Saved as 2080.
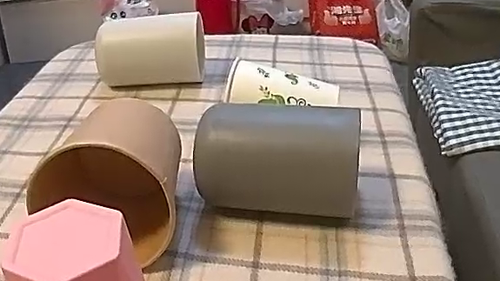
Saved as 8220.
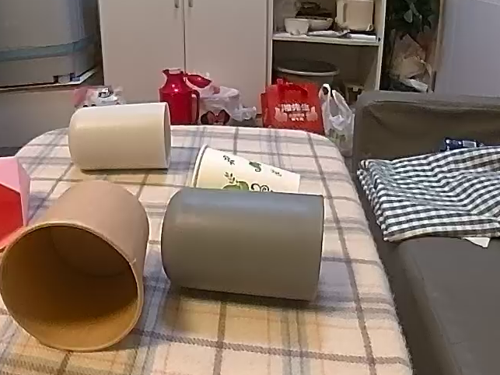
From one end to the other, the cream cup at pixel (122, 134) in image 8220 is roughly 10.8 cm.
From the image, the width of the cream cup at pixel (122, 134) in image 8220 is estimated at 7.0 cm.
